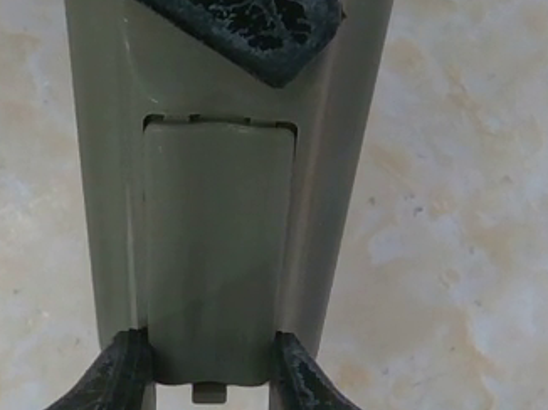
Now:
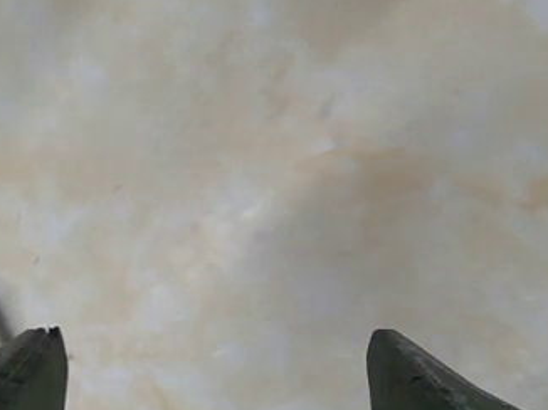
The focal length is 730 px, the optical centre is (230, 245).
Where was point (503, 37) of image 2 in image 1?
[349, 259]
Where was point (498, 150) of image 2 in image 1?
[326, 338]
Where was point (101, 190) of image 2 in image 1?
[0, 290]
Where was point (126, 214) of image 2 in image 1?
[18, 315]
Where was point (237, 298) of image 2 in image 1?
hidden
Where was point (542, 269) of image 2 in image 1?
out of view
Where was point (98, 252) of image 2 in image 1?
out of view
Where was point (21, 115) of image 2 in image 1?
out of view
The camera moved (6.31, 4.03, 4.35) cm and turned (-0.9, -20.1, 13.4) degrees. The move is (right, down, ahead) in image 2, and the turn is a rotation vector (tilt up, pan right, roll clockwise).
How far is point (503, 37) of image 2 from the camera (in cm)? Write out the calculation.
Match in image 1: (349, 259)
Lens distortion: small
Corrected for the turn = (349, 259) rotated by (0.9, 20.1, -13.4) degrees = (637, 184)
Disparity in y = 184 - 37 = 147 px
Pixels from centre = 184 - 245 = -61 px
Depth = (focal length * move down - pixels from centre * move ahead) / disparity = (730 * 4.03 - (-61) * 4.35) / 147 = (2941.9 - (-265.35)) / 147 = 3207.25 / 147 = 21.8 cm
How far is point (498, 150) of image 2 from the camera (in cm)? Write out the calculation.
Match in image 1: (326, 338)
Lens distortion: small
Corrected for the turn = (326, 338) rotated by (0.9, 20.1, -13.4) degrees = (630, 277)
Disparity in x = 630 - 498 = 132 px
Pixels from centre = 630 - 230 = 400 px
Depth = (focal length * move right - pixels from centre * move ahead) / disparity = (730 * 6.31 - 400 * 4.35) / 132 = (4606.3 - 1740) / 132 = 2866.3 / 132 = 21.7 cm
